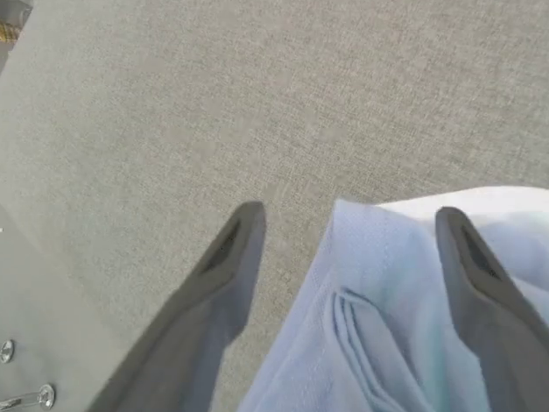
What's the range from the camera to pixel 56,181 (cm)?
About 33.8cm.
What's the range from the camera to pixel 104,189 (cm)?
About 29.8cm.
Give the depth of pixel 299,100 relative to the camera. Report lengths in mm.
About 207mm.
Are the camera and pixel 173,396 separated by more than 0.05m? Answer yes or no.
Yes.
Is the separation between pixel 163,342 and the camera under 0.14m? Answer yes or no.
Yes.
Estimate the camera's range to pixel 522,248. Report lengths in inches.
About 5.3in.
